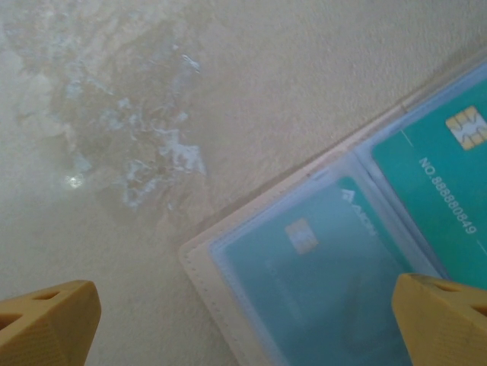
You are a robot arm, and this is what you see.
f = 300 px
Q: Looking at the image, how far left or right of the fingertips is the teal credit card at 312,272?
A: 25 millimetres right
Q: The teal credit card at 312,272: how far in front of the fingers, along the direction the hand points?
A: 13 millimetres
